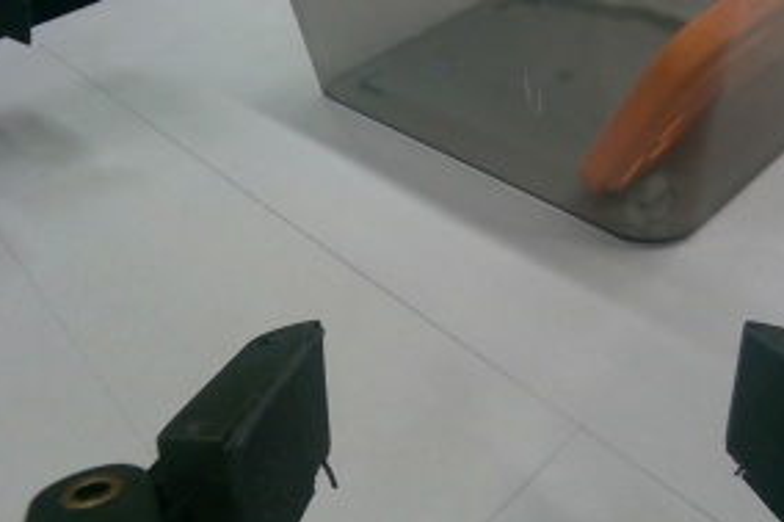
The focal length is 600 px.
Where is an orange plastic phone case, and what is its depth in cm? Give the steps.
Location: (743, 34)
Endpoints: (666, 41), (714, 98)
Size in pixels = √((714 − 666)² + (98 − 41)²) = 75 px
True size ≈ 2.1 cm
Depth = focal length × true size / size in pixels = 600 × 2.1 / 75 = 16.8 cm
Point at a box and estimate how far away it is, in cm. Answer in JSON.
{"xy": [611, 145], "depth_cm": 19.6}
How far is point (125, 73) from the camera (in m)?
0.383
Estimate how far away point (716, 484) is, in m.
0.153
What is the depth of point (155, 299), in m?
0.234
